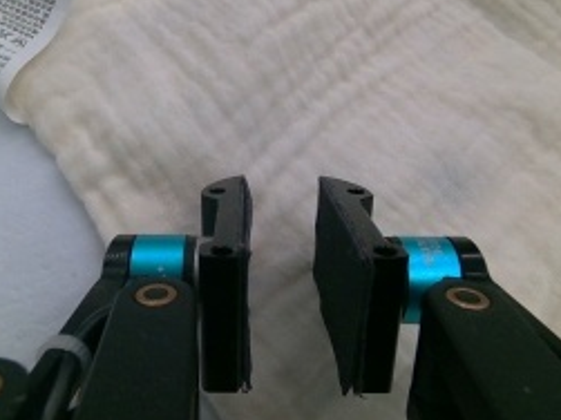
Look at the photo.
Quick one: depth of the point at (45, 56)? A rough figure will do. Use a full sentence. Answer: The photo places the point at (45, 56) at a depth of 13 centimeters.
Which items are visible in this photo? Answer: A gripper, a cloth, and a printed label.
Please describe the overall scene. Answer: Two black gripper jaws with bright blue metallic parts extend into view from the bottom of the image. Beneath them lies a cream-coloured, slightly wrinkled cloth on a pale surface. Part of a white label with printed text appears in the upper left corner.
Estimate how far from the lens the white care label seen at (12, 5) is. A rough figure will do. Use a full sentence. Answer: The distance between the lens and the white care label seen at (12, 5) is 13 centimeters.
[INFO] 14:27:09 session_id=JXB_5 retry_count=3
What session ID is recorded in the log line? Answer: JXB_5
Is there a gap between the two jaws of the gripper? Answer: Yes, the jaws are apart.
